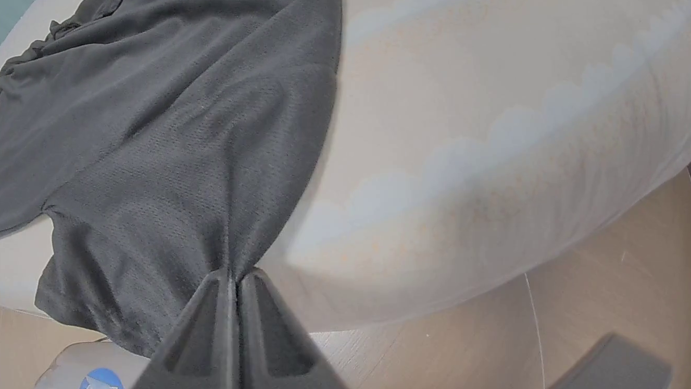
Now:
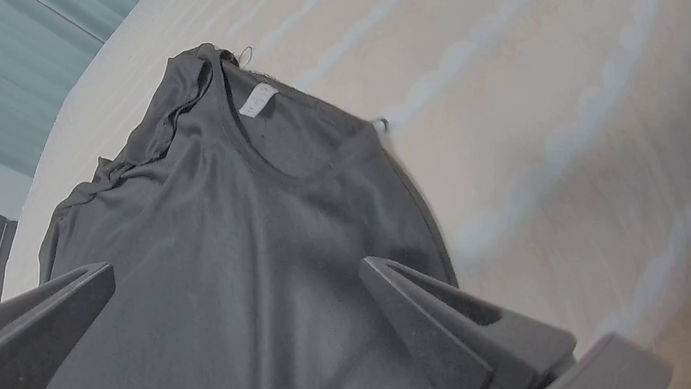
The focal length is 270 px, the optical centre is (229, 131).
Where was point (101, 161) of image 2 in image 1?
[52, 24]
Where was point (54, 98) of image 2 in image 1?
out of view
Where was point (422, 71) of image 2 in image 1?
out of view
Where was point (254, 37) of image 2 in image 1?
out of view
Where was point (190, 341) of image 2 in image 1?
[71, 146]
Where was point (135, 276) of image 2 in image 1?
[49, 107]
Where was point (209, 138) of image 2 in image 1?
out of view
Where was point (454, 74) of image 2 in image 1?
out of view
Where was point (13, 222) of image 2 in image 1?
out of view
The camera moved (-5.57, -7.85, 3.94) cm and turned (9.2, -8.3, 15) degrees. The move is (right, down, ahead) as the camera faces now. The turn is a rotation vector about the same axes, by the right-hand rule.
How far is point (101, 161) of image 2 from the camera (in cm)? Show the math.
Match in image 1: (52, 24)
Lens distortion: too large to triangulate
Estimated depth ~ 37.5 cm
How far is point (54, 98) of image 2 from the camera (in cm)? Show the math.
Match in image 1: out of view, so can't triangulate
Estimated depth ~ 180.5 cm
